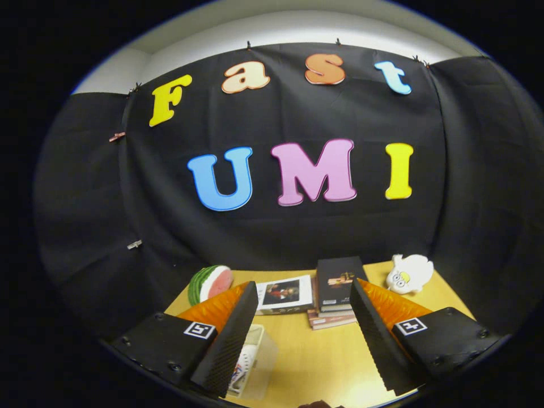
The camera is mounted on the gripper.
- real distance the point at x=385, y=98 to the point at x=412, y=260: 90.2 cm
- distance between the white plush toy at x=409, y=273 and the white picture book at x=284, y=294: 47.7 cm
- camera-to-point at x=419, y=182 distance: 74.9 cm
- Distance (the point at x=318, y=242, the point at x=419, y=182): 66.7 cm
